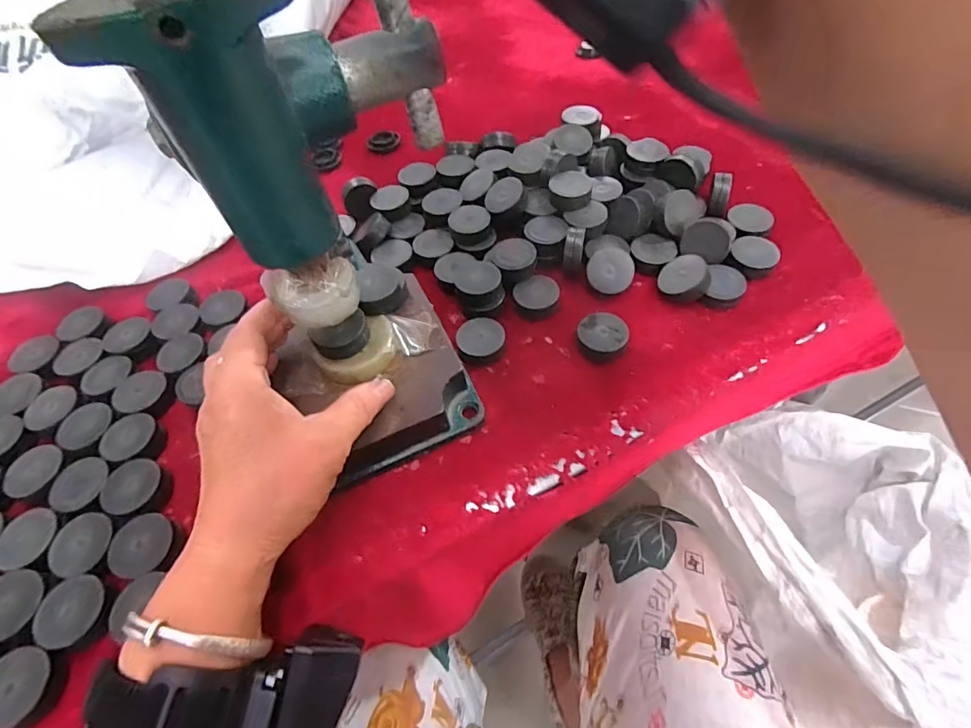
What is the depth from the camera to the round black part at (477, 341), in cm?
32.9
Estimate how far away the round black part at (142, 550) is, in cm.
26.1
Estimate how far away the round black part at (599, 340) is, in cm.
32.1
